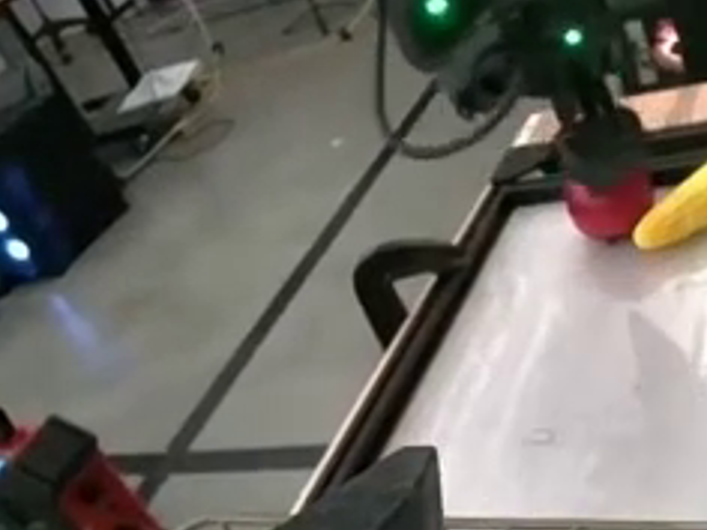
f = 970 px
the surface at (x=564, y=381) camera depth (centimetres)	63
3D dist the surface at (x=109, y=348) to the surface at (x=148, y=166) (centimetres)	146
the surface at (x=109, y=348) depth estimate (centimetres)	305
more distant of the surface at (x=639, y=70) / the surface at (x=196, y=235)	surface at (x=196, y=235)
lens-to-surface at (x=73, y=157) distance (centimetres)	383
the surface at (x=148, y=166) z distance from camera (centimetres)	435
